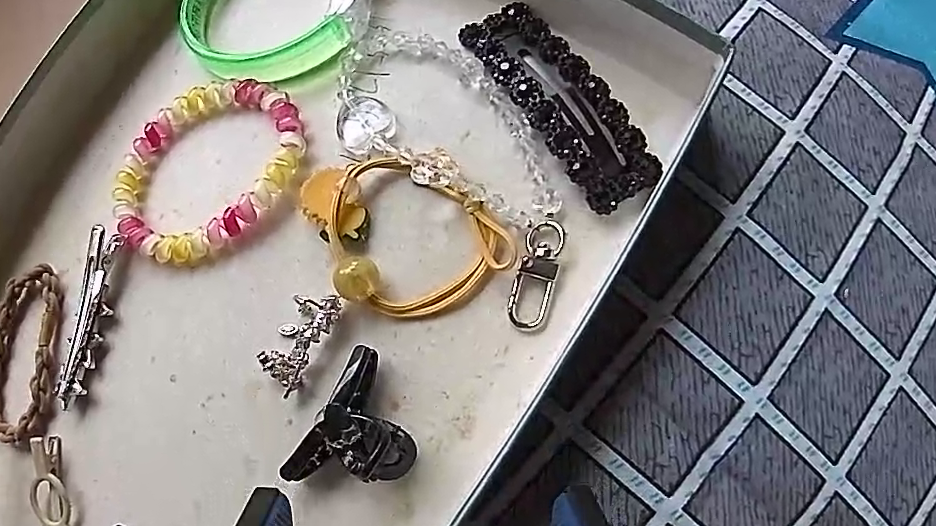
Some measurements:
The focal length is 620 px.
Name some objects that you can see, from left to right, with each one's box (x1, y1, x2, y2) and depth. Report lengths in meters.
- silver hair clip: [56, 225, 123, 409], 0.191 m
- silver hair clip: [257, 295, 344, 398], 0.180 m
- black hair claw clip: [280, 345, 417, 482], 0.163 m
- clear beaded strap: [336, 26, 562, 231], 0.187 m
- black beaded hair clip: [458, 2, 662, 214], 0.175 m

